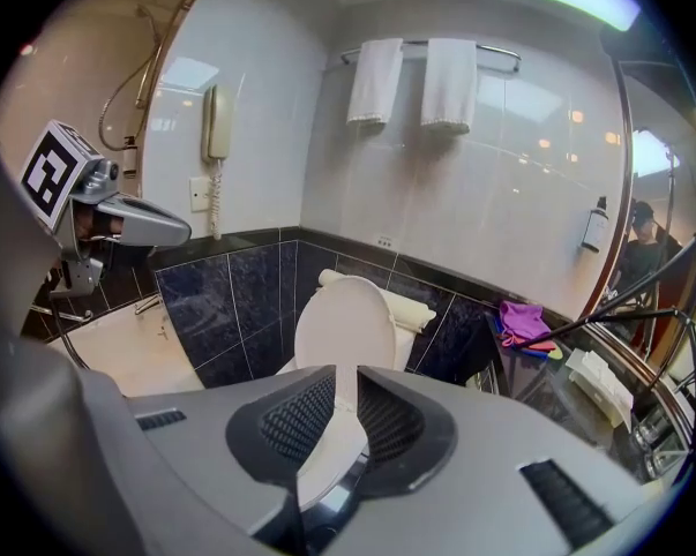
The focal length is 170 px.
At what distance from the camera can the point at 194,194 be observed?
35.1 centimetres

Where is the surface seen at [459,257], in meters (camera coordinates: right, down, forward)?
(0.351, -0.064, 0.490)

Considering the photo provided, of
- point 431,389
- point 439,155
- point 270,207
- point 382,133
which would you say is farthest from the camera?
point 270,207

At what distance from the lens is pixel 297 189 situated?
2.210ft

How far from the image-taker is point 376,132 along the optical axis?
1.594ft

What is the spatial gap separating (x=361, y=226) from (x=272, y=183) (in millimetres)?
366

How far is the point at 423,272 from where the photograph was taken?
0.56m

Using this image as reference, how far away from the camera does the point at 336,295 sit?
52.1cm

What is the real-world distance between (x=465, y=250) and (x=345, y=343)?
0.47m

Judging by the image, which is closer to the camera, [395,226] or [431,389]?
[431,389]

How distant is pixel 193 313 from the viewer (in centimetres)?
45.5

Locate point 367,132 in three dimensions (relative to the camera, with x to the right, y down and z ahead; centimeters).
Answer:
(6.8, -50.7, 49.9)

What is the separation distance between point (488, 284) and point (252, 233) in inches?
32.15

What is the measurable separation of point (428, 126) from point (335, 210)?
42.5cm

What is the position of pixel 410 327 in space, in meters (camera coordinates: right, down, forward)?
(0.200, 0.157, 0.529)

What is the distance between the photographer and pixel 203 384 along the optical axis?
1.745 feet

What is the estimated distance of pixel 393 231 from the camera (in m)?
0.57

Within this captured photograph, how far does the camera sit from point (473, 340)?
51.0 centimetres

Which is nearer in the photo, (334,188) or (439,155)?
(439,155)

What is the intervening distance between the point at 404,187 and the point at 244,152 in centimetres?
52.0

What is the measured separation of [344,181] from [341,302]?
17.37 inches

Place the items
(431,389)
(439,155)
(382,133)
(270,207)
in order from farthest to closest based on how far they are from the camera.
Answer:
(270,207)
(382,133)
(439,155)
(431,389)

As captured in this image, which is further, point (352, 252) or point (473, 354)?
point (352, 252)
